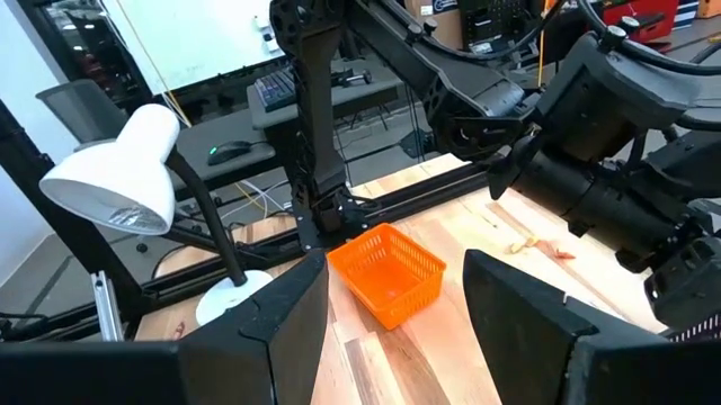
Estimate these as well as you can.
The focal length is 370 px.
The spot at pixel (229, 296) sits 56.9cm from the camera.
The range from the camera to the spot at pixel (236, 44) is 275.8cm.
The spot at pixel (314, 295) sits 8.3cm from the camera.
